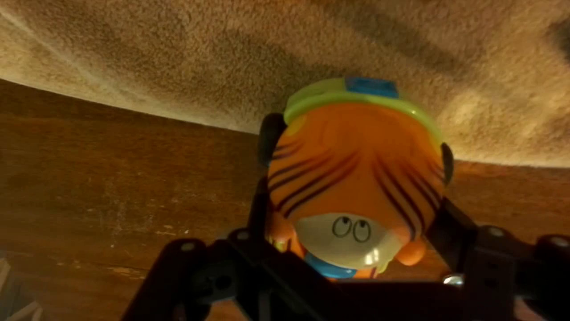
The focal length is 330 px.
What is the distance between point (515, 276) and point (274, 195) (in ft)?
0.280

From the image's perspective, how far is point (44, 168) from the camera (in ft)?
0.874

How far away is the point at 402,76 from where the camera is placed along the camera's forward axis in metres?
0.168

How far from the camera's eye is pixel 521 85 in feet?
0.528

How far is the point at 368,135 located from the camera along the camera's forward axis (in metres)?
0.132

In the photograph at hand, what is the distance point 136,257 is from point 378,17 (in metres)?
0.289

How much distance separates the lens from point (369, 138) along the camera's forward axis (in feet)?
0.431

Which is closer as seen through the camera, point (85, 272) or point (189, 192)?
point (189, 192)

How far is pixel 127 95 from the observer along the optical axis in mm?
206

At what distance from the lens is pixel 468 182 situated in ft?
0.672

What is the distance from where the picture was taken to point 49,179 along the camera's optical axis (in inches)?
10.77

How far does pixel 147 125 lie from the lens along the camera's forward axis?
0.226 m

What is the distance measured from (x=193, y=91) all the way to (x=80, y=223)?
0.641ft

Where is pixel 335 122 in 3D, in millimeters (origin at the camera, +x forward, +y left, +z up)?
(135, -20, 17)

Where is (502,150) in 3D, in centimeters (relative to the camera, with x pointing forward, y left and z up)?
(18.2, -12.0, 0.7)

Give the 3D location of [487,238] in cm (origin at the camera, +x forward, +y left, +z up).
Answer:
(11.4, -7.0, -2.6)

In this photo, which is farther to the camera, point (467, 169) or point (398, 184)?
point (467, 169)

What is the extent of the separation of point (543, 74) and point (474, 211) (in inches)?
3.75

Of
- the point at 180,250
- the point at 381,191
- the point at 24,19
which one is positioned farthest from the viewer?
the point at 24,19

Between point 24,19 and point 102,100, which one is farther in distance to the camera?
point 102,100

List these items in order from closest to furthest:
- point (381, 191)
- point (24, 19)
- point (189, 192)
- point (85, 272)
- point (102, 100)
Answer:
1. point (381, 191)
2. point (24, 19)
3. point (102, 100)
4. point (189, 192)
5. point (85, 272)

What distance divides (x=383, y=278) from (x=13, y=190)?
32.6 cm

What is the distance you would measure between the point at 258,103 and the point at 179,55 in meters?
0.051
